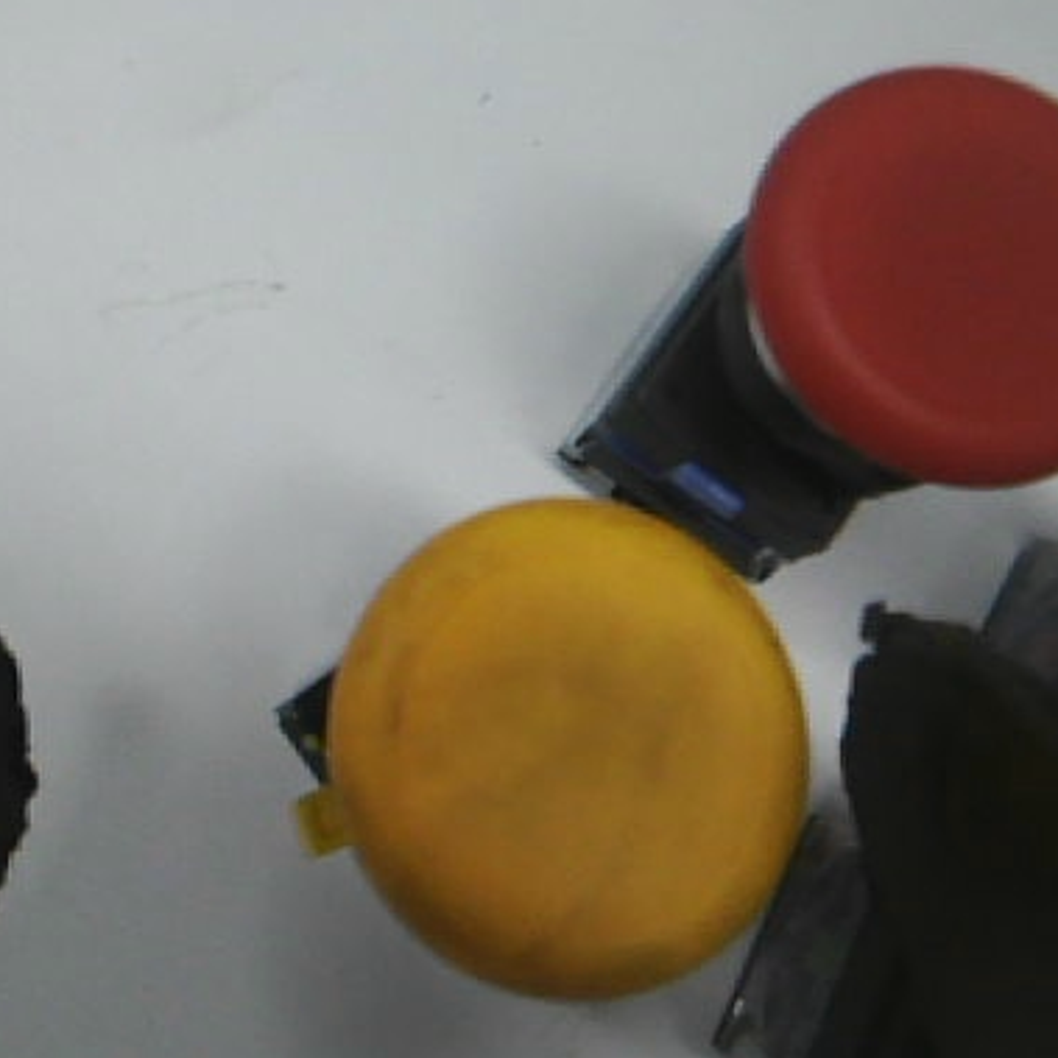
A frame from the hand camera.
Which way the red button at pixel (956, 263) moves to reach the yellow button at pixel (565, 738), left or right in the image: left.
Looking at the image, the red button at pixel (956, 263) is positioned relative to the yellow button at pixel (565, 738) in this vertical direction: up.
